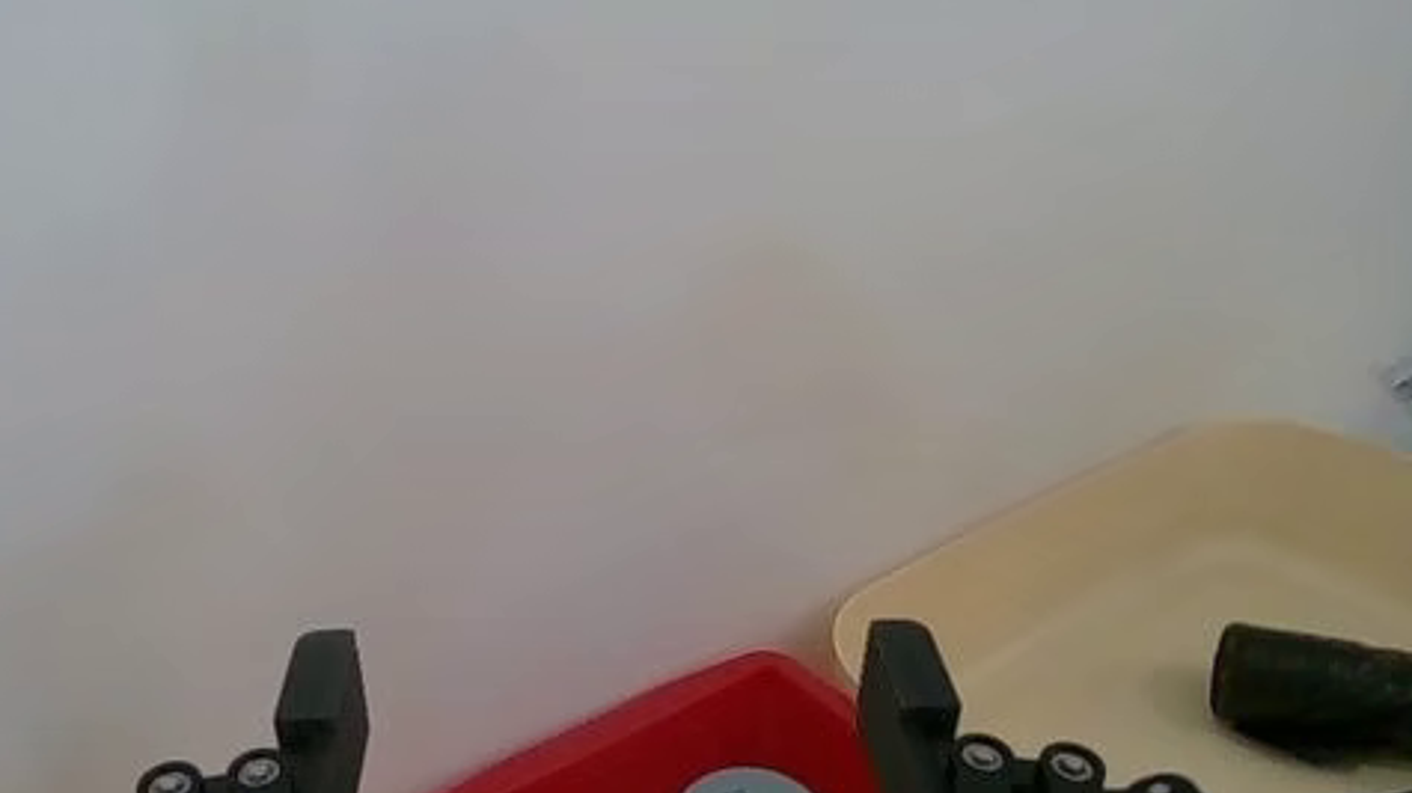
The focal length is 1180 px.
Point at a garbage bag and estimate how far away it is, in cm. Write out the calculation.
Location: (1342, 690)
Edge pixels: (1365, 759), (1384, 647)
Size in pixels = sqrt((1384 - 1365)^2 + (759 - 647)^2) = 114 px
Physical size: about 4.8 cm
Distance = focal length * physical size / size in pixels = 1180 * 4.8 / 114 = 49.7 cm
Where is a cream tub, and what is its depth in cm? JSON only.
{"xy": [1119, 550], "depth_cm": 57.9}
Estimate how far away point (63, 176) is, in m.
0.27
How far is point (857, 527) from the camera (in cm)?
48.8
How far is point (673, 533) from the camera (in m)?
0.43
